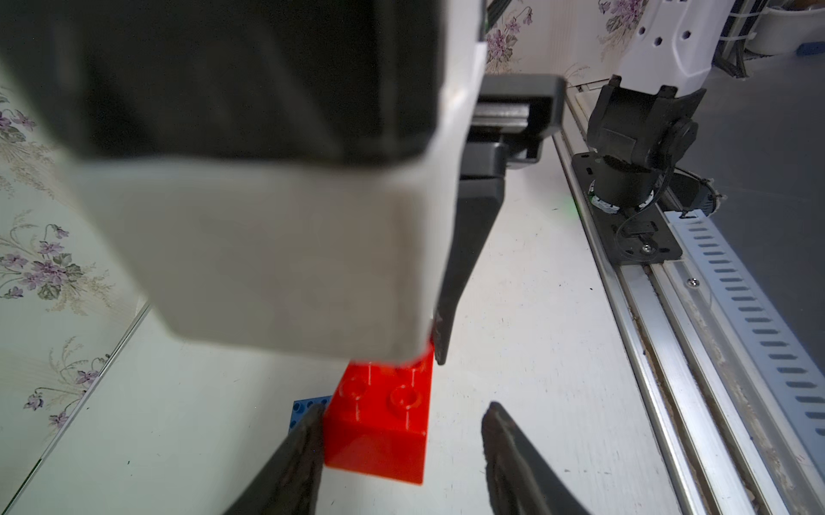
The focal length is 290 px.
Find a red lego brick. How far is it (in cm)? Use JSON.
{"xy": [376, 417], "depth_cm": 9.1}
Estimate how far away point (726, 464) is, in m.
0.225
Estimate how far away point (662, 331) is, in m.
0.289
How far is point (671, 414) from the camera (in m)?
0.253
